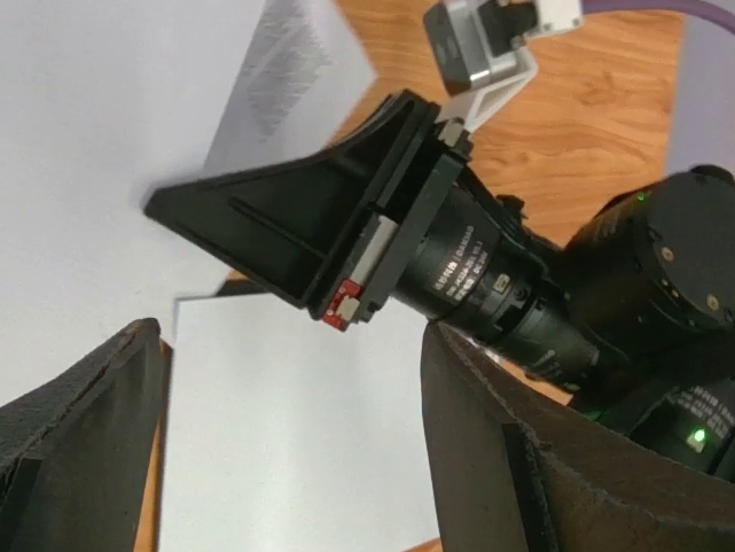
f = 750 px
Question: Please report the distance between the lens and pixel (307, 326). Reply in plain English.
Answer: Seen from the camera, pixel (307, 326) lies at a depth of 0.460 meters.

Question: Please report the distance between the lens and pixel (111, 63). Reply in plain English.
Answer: Seen from the camera, pixel (111, 63) lies at a depth of 0.334 meters.

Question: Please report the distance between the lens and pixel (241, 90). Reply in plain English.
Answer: Seen from the camera, pixel (241, 90) lies at a depth of 0.390 meters.

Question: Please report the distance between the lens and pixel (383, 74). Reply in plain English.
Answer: Seen from the camera, pixel (383, 74) lies at a depth of 0.465 meters.

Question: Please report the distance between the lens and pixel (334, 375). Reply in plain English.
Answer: Seen from the camera, pixel (334, 375) lies at a depth of 0.487 meters.

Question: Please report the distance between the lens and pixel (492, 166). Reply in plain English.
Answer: Seen from the camera, pixel (492, 166) lies at a depth of 0.569 meters.

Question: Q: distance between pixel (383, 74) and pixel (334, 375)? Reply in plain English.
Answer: In the real scene, pixel (383, 74) and pixel (334, 375) are separated by 0.195 meters, point to point.

